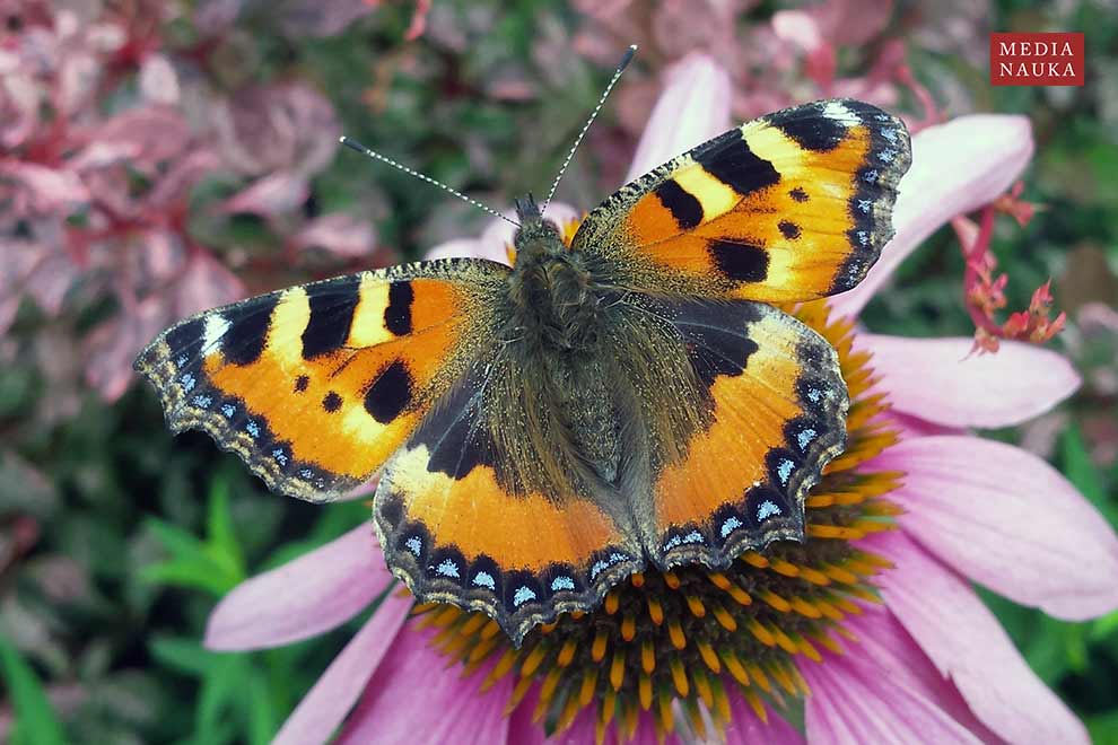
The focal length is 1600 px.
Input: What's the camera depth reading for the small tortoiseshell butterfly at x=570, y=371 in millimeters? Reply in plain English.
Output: Along the camera's viewing axis, the small tortoiseshell butterfly at x=570, y=371 is 106 millimeters out.
